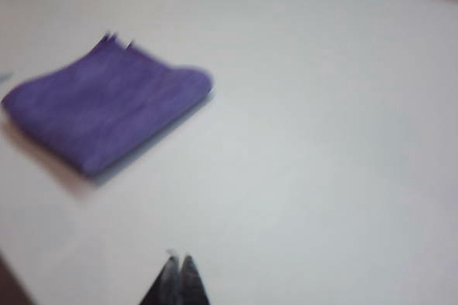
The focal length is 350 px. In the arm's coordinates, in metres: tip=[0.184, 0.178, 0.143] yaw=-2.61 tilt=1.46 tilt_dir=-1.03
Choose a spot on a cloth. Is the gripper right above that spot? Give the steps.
Cloth: pixel (106, 103)
Going straight down, the gripper lands: below the picture
Gap right in the picture ~ -0.107 m
Gap up in the picture ~ 0.226 m
Picture right, in the arm's axes = (cos(yaw), sin(yaw)) = (cos(-2.61), sin(-2.61)) = (-0.862, -0.507)
Picture up, in the arm's axes = (-sin(yaw), cos(yaw)) = (0.507, -0.862)
Move = gap right * picture right + gap up * picture up = -0.107 * (-0.862, -0.507) + 0.226 * (0.507, -0.862) = (0.207, -0.141) m
Goal = tip + move = (0.184, 0.178) + (0.207, -0.141) = (0.391, 0.037) m
Length of the move = sqrt(0.207**2 + (-0.141)**2) = 0.250 m
Lined up (within 0.02 m)? 0.250 >= 0.02, so no
